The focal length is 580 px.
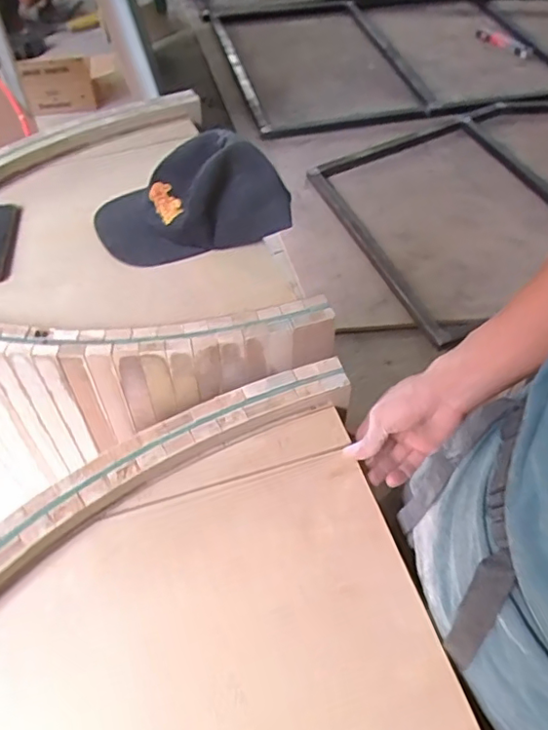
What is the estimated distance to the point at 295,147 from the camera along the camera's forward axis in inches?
105.15

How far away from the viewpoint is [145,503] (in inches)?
23.19

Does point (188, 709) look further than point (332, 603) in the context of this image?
No

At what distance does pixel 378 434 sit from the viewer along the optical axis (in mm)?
588

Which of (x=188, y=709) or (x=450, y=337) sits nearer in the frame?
(x=188, y=709)

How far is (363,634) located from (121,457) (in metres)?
0.283

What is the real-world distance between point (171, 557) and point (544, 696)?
0.327 m

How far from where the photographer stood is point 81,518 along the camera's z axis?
0.559m

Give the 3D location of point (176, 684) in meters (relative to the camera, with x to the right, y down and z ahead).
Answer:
(-0.081, 0.266, 0.486)

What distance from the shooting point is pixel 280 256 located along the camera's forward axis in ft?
7.089

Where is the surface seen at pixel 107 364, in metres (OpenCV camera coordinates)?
(-0.198, -0.001, 0.685)

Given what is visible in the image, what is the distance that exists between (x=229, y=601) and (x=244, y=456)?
0.147 meters

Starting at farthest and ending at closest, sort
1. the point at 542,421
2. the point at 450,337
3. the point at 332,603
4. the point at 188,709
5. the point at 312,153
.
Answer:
the point at 312,153 → the point at 450,337 → the point at 332,603 → the point at 188,709 → the point at 542,421

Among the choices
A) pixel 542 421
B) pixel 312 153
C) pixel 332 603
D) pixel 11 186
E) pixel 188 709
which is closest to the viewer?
pixel 542 421

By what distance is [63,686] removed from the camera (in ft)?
1.605

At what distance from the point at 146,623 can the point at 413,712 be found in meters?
0.237

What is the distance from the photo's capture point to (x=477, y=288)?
2150 millimetres

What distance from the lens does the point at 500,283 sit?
2162mm

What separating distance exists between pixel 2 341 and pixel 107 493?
10.20 inches

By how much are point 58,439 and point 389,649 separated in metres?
0.543

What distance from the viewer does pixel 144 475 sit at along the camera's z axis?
58.4 cm

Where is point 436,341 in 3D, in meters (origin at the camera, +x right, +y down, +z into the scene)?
(0.552, -0.080, 1.963)

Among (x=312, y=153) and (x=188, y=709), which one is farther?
(x=312, y=153)
